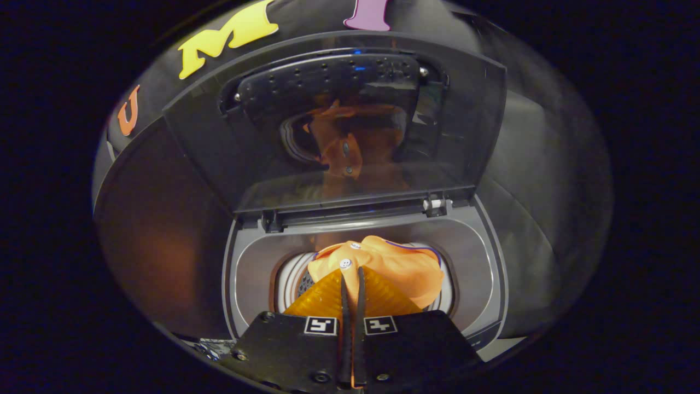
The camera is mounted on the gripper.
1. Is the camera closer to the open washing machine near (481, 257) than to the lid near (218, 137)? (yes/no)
No
